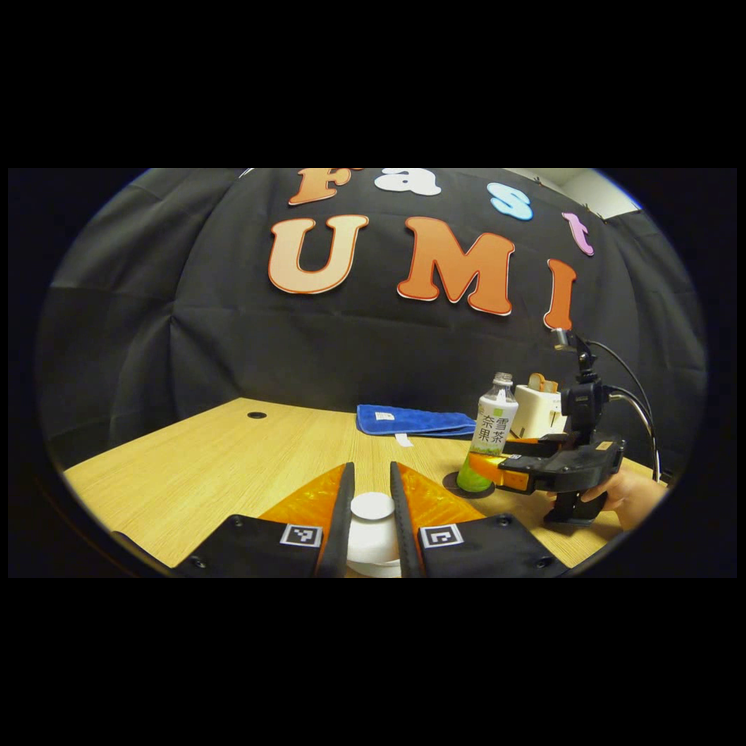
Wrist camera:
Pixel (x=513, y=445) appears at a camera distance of 273 mm.
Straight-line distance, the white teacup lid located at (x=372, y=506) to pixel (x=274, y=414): 594 mm.
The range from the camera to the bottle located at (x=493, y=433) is 263 mm.
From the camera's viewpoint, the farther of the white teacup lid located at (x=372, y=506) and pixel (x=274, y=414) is pixel (x=274, y=414).
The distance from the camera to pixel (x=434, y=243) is 557 mm.
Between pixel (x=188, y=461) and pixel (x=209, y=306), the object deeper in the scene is pixel (x=209, y=306).
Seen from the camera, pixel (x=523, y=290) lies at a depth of 572 mm.
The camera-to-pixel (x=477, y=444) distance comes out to 280 mm.
